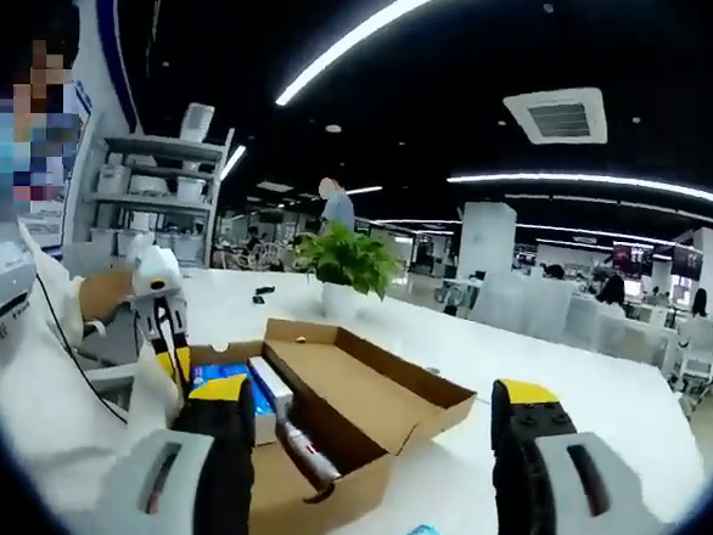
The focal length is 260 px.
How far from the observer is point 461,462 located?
0.808 feet

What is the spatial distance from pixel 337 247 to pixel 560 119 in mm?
2389

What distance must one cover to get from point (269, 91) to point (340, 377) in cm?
315.2

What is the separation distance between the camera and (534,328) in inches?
34.34

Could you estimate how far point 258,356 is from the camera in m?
0.38

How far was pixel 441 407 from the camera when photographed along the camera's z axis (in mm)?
296

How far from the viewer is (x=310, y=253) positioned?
90.5 cm

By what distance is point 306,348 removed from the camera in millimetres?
424

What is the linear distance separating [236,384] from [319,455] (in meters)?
0.21

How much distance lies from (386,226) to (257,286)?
187.01 inches

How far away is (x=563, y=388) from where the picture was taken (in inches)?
16.37

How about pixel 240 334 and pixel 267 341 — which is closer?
pixel 267 341

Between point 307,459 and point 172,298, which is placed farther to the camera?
point 172,298

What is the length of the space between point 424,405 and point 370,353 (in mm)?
143

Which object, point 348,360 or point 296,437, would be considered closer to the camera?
point 296,437

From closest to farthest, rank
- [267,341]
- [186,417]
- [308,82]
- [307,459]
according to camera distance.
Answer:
[186,417], [307,459], [267,341], [308,82]

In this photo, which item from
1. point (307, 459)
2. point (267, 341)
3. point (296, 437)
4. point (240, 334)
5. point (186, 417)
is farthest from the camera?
point (240, 334)

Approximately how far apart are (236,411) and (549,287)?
1192 mm

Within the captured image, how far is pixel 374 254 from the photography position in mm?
876

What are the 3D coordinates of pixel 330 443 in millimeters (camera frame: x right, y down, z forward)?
(-30, 194, 235)

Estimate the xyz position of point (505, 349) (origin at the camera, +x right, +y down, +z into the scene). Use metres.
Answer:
(0.496, 0.276, 0.723)

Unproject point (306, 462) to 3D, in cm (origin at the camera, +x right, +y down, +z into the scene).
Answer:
(-5.8, 21.6, 22.0)

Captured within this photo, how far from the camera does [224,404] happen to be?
77 millimetres
